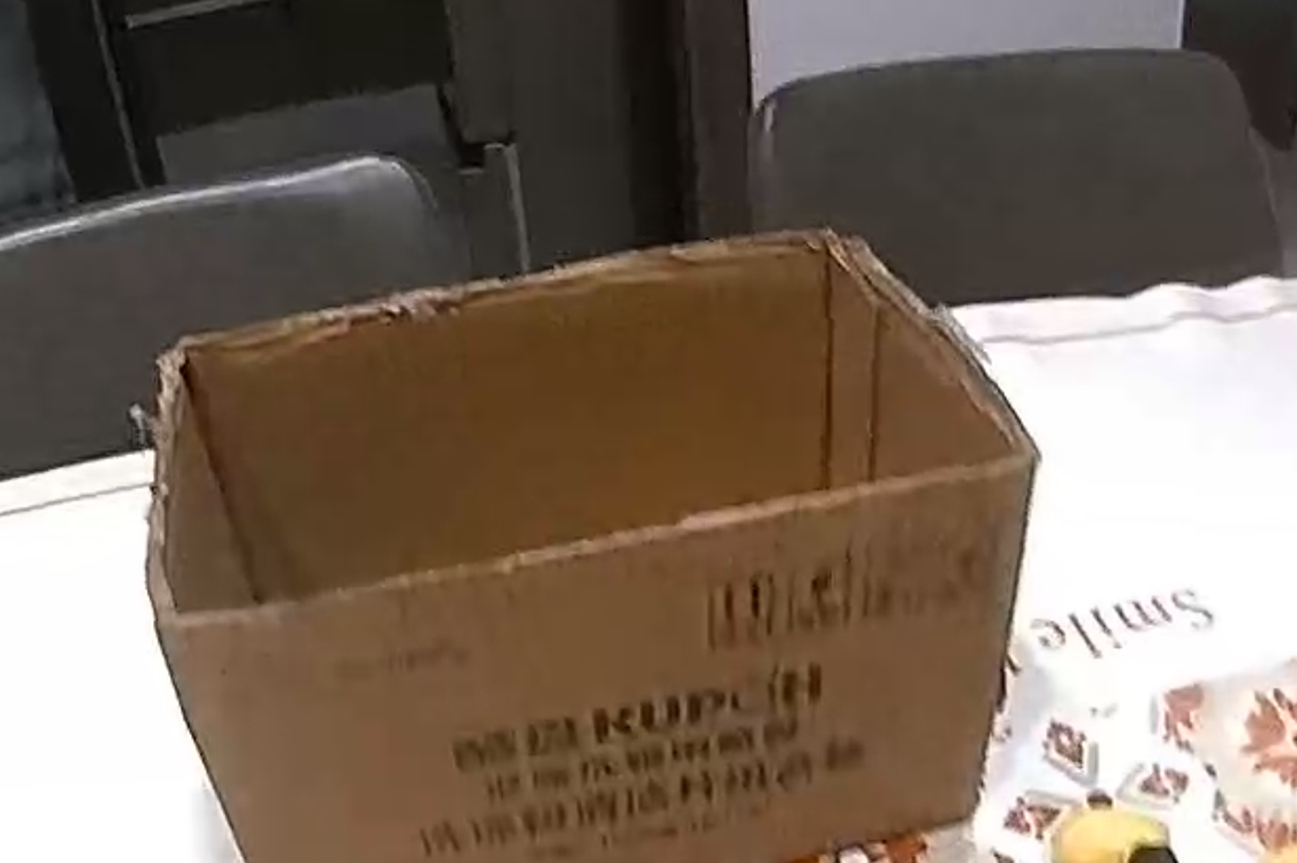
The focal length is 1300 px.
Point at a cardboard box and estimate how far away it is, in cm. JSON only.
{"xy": [592, 584], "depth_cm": 31.3}
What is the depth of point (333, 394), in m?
0.427
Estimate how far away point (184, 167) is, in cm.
302.3
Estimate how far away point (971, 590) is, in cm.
34.1
